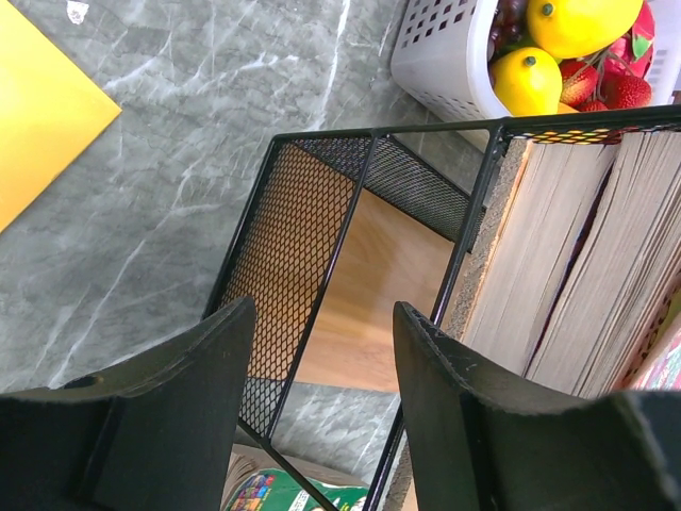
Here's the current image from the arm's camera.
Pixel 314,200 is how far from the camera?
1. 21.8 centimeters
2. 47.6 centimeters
1
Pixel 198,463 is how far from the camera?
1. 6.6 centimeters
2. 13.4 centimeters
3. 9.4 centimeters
3
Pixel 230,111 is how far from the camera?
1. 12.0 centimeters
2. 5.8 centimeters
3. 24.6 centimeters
3
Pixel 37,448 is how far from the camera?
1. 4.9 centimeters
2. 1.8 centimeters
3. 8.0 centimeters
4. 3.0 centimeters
1
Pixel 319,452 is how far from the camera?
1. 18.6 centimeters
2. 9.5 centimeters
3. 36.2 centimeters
3
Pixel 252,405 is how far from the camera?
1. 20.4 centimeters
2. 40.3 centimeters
1
